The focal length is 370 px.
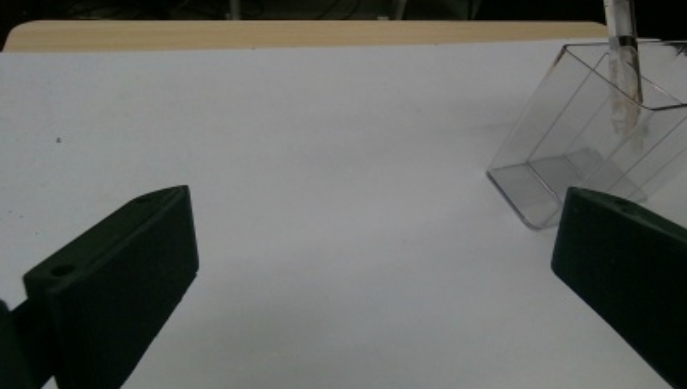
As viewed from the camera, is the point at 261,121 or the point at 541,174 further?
the point at 261,121

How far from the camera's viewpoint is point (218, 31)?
39.9 centimetres

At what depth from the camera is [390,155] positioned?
281 mm

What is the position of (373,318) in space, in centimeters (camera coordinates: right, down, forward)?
(1.6, 6.6, 19.5)

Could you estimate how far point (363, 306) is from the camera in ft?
0.653

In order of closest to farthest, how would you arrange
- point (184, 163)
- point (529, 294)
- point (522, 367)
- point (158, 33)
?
point (522, 367) → point (529, 294) → point (184, 163) → point (158, 33)

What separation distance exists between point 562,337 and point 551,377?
2.7 centimetres

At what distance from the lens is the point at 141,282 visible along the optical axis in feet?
0.222

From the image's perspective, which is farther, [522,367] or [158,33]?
[158,33]

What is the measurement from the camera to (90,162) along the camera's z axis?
0.761ft

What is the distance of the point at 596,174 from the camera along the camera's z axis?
0.222 metres

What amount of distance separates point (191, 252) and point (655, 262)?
9.5 centimetres

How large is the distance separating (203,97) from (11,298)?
0.576ft

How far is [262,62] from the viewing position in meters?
0.334

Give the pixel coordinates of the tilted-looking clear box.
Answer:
(577, 152)

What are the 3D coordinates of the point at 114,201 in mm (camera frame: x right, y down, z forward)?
(-133, 4, 216)

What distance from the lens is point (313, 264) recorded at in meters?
0.211

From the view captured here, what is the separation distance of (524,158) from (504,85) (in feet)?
0.484

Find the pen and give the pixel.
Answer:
(621, 68)
